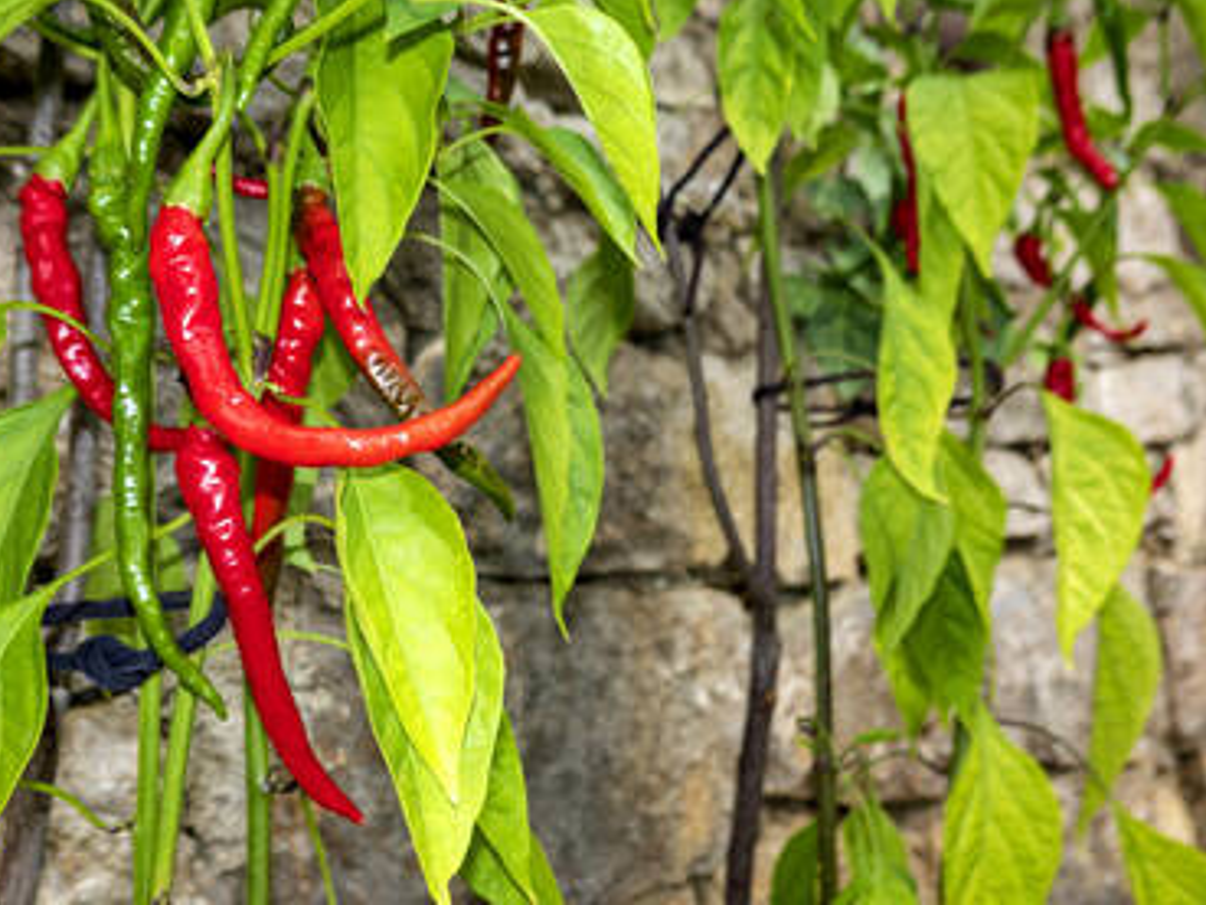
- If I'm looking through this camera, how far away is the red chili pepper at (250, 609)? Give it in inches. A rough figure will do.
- Around 14 in.
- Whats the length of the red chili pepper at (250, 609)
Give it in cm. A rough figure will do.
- Around 11 cm.
